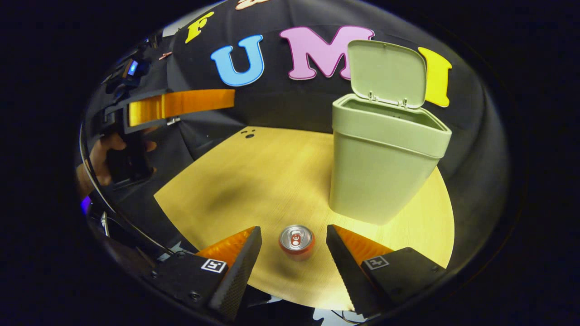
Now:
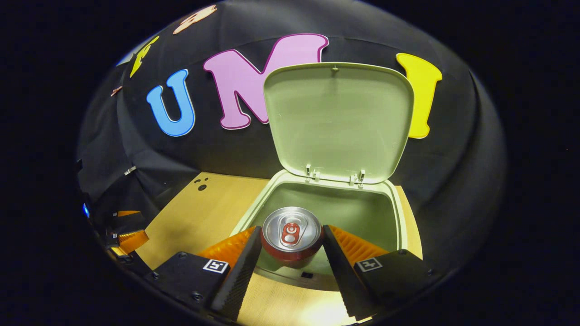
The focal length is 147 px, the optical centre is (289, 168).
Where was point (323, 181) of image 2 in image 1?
[380, 102]
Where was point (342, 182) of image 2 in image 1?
[393, 104]
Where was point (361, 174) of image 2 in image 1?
[405, 100]
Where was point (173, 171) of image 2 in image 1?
[219, 124]
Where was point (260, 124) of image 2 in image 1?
[323, 78]
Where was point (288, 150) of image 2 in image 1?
[358, 82]
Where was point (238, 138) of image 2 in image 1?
[300, 87]
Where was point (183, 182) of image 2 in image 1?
[227, 134]
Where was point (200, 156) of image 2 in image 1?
[254, 108]
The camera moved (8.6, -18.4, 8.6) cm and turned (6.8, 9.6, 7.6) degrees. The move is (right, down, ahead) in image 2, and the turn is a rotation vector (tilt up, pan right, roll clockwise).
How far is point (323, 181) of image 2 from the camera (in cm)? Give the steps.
In image 1: (380, 102)
Lens distortion: too large to triangulate
Estimated depth: about 24.0 cm
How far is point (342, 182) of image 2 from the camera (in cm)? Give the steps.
In image 1: (393, 104)
Lens distortion: too large to triangulate
Estimated depth: about 22.9 cm
